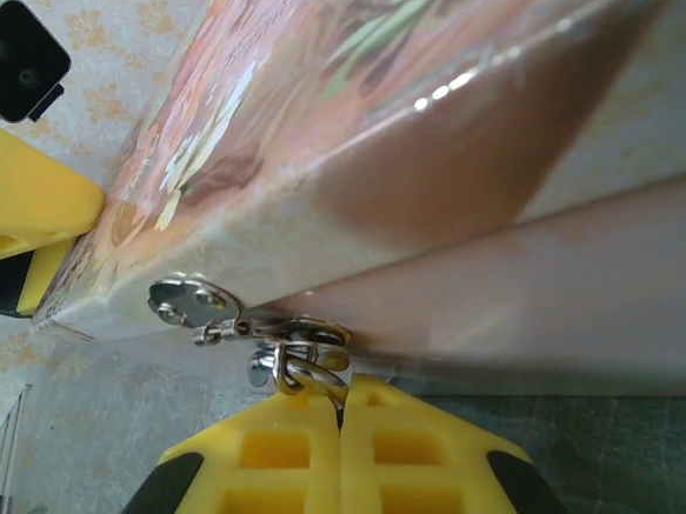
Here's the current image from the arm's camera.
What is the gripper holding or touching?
Its fingertips are at a shiny metal ring.
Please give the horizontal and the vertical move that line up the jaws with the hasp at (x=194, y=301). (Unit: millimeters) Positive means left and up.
24, 29
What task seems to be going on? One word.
Unlatching
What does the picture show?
Yellow gripper fingers are at a metal latch with a ring on a glossy, painted-looking box, with another yellow gripper at the left.
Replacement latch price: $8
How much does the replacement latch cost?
8 dollars
